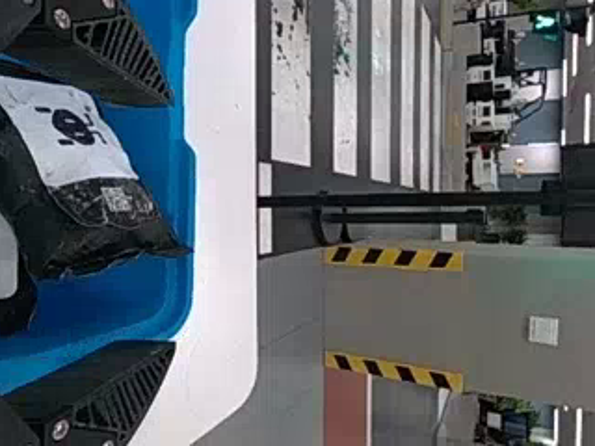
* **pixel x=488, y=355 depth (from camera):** 196.5cm
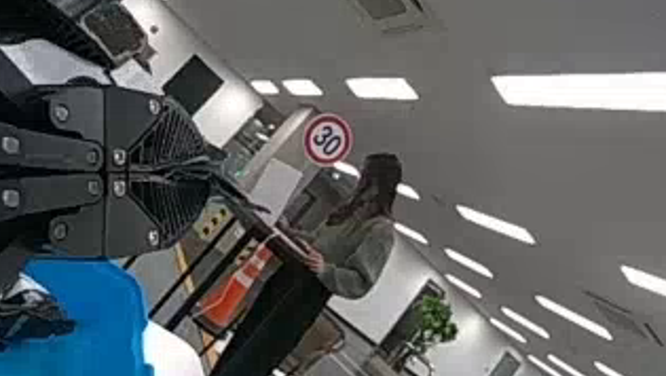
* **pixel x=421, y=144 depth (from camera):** 488.0cm
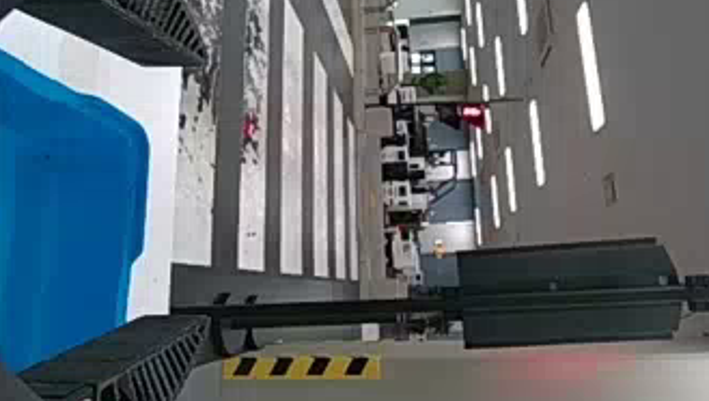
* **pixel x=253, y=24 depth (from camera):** 306.8cm
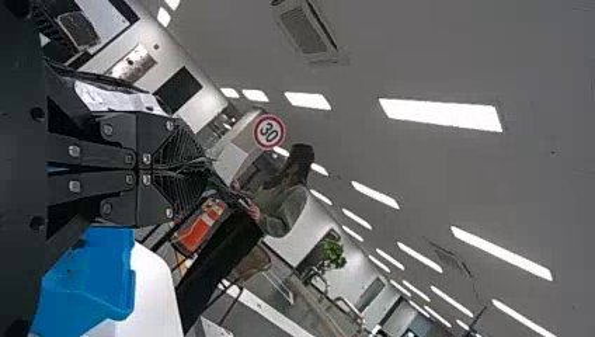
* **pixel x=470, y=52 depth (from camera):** 205.2cm
